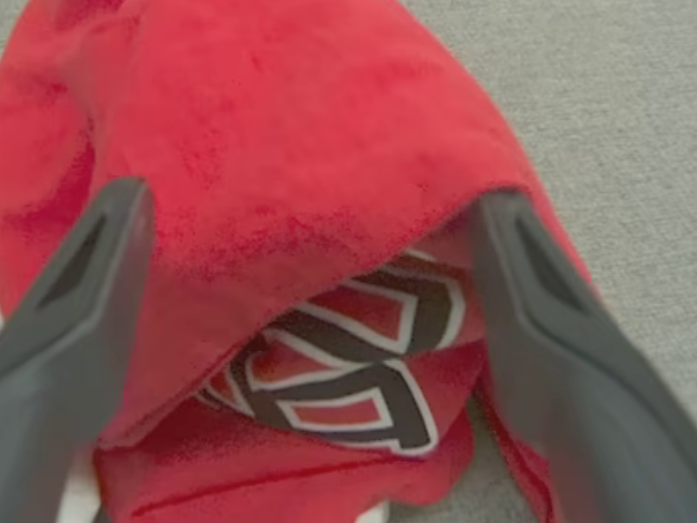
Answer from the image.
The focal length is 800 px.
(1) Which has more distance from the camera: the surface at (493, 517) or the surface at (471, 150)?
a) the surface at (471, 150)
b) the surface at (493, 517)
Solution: b)
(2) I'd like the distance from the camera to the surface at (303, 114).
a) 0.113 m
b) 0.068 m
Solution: a)
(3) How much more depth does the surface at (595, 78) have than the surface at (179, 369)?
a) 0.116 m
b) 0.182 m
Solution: b)
